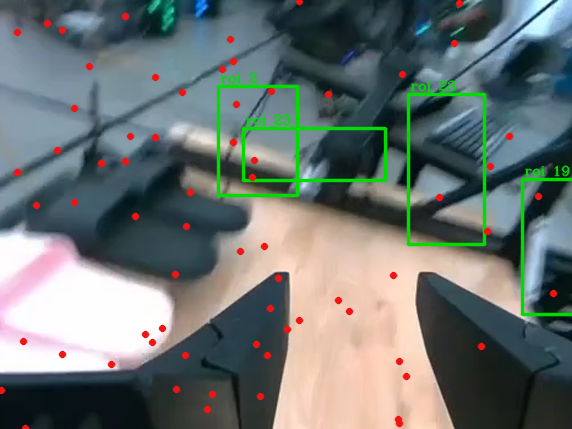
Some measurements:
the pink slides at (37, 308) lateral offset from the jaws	279 millimetres left
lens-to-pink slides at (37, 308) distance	370 millimetres
